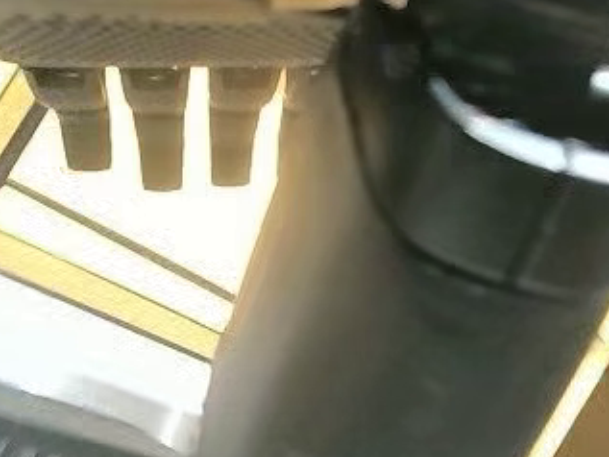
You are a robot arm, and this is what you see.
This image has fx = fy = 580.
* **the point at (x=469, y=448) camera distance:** 6.6 centimetres
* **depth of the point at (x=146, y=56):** 7.6 centimetres
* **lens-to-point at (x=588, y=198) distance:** 5.1 centimetres
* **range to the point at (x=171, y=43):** 7.1 centimetres
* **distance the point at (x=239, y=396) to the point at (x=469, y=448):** 2.8 centimetres
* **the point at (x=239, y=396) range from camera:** 7.5 centimetres
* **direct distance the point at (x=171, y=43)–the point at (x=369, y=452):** 5.4 centimetres
